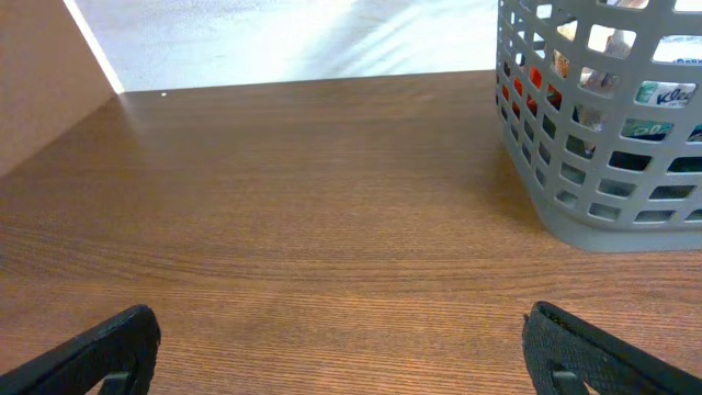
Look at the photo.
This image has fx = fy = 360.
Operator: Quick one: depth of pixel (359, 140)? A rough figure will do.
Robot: I'd estimate 443 millimetres.
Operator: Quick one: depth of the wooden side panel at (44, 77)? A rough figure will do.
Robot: I'd estimate 538 millimetres.
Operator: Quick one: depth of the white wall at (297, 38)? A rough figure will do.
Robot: I'd estimate 568 millimetres.
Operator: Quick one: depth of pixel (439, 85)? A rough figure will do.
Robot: I'd estimate 535 millimetres.
